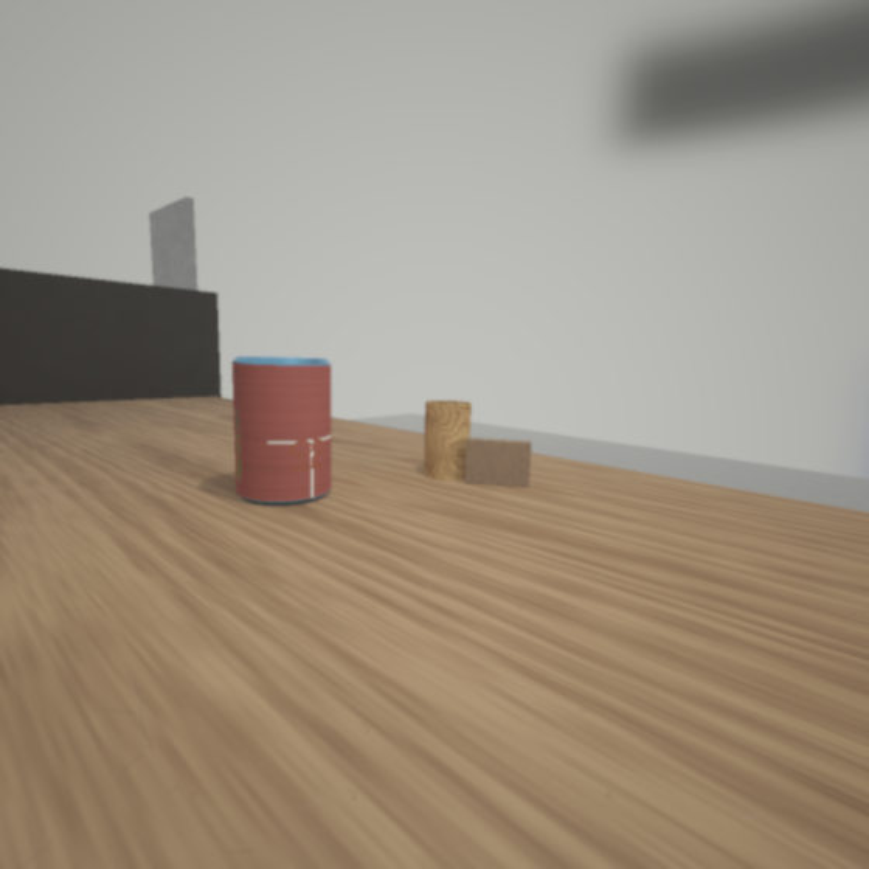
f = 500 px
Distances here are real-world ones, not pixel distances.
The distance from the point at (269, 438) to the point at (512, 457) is 209 millimetres.
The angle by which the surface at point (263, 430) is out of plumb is 0°.
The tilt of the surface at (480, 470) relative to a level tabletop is 90°.
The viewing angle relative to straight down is 81°.
